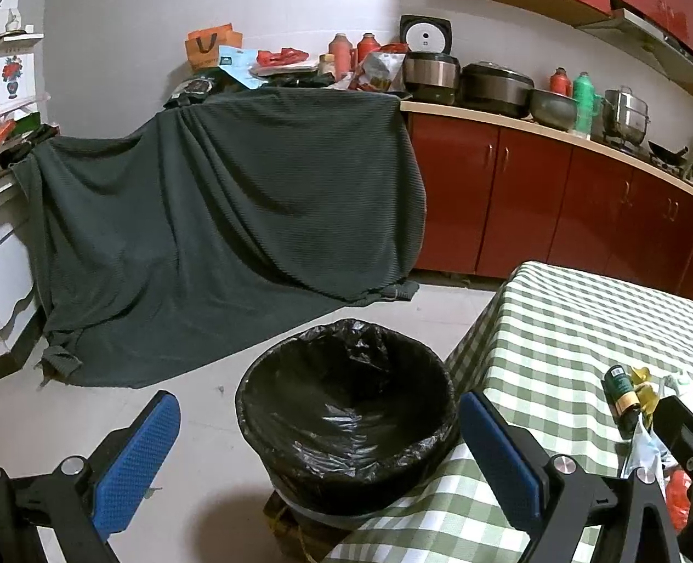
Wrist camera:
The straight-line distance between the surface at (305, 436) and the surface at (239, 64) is 1.53 m.
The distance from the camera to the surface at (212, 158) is 1.22 m.
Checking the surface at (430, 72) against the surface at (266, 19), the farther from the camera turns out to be the surface at (266, 19).
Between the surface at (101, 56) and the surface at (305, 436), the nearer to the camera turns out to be the surface at (305, 436).
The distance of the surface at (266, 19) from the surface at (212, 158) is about 0.92 m.
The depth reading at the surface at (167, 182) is 1.21 m.
